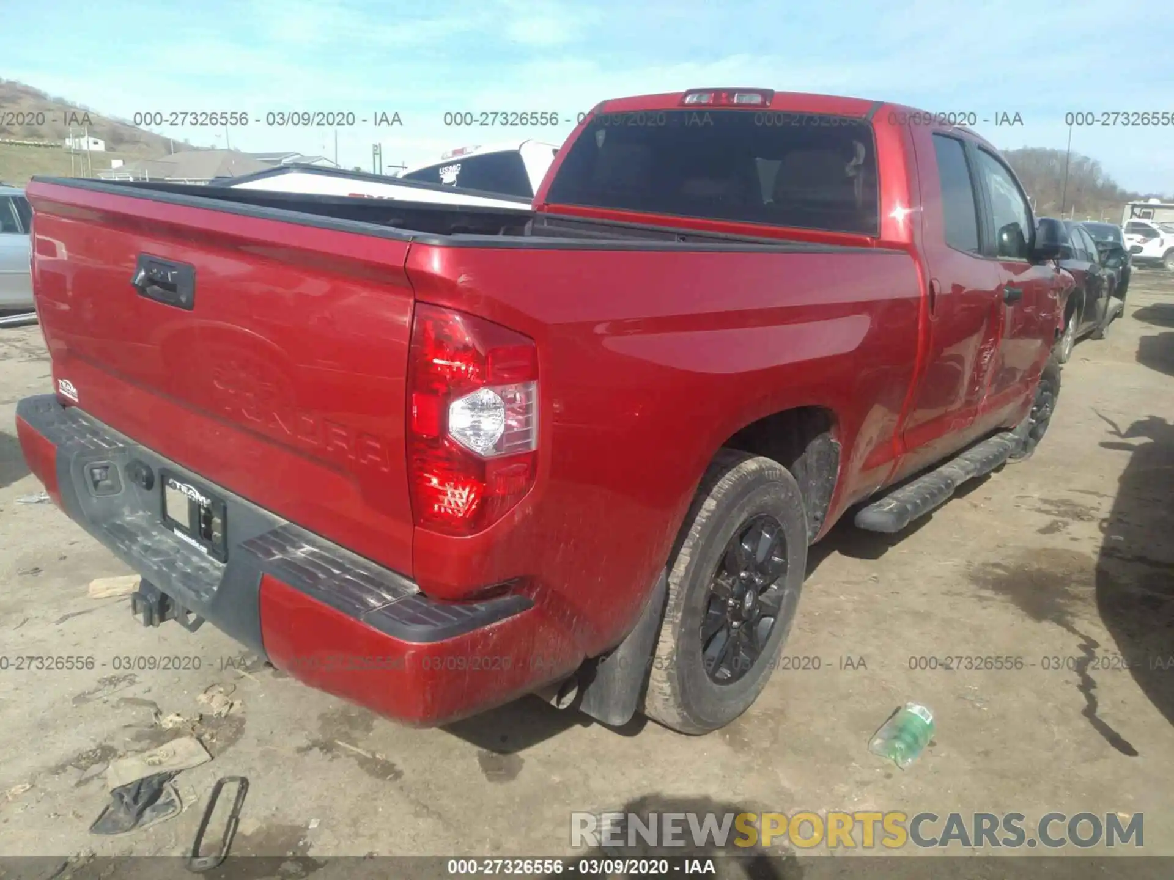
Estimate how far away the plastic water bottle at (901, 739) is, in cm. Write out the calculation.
Endpoints: (924, 706), (884, 758)
Real size ≈ 21.9 cm
Size in pixels = √((924 − 884)² + (758 − 706)²) = 66 px
Focal length ≈ 880 px
Distance = focal length × real size / size in pixels = 880 × 21.9 / 66 = 292.0 cm
